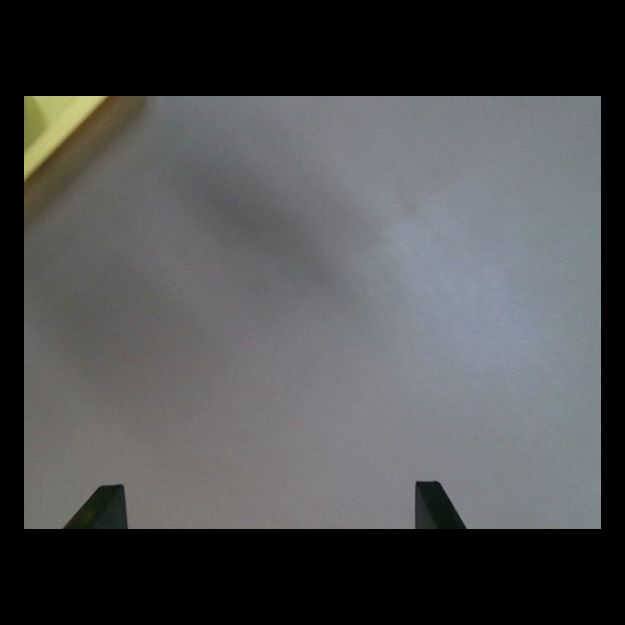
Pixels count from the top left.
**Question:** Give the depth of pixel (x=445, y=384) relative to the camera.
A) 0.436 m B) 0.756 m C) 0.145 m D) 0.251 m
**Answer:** A)

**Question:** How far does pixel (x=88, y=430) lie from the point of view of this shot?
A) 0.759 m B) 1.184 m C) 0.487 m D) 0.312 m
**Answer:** C)

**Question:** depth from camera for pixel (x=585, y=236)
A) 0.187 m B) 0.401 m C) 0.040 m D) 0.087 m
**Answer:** B)

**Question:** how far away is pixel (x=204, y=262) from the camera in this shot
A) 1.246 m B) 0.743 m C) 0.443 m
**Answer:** C)

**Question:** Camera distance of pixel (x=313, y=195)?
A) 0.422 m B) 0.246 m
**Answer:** A)

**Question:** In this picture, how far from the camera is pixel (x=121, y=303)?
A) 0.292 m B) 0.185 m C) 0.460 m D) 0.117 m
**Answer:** C)

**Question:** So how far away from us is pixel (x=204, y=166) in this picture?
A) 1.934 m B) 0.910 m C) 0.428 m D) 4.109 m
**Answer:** C)

